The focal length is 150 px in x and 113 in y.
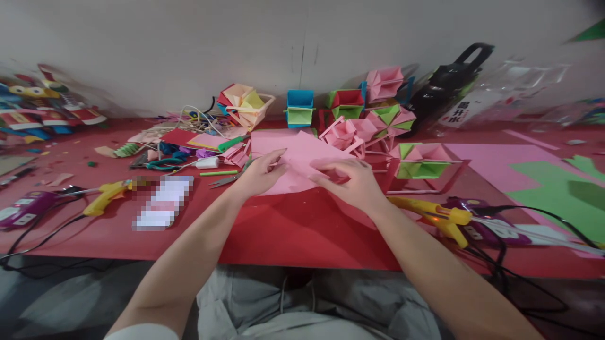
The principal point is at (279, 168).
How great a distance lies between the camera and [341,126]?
0.40 metres

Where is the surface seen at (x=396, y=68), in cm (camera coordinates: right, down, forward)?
(29.3, -33.3, 37.4)

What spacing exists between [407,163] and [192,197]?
499mm

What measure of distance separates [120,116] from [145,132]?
0.17 m

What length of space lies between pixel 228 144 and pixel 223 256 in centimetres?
36.7

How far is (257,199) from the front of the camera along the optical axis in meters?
0.35

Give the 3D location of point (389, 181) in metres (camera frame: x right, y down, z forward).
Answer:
(0.232, 0.035, 0.315)

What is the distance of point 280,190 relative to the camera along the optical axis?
0.30 metres

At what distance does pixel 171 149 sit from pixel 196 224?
1.251 ft

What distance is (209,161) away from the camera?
414mm

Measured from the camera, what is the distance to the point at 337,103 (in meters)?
0.44

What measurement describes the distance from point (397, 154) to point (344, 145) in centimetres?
12.3

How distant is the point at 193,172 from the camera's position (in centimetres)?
40.8

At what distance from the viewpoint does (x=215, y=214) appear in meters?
0.24

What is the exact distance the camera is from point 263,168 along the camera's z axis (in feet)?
0.86

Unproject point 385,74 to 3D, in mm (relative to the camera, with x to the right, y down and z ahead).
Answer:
(271, -318, 380)

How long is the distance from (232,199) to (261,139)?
330mm

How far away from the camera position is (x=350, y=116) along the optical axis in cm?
49.1
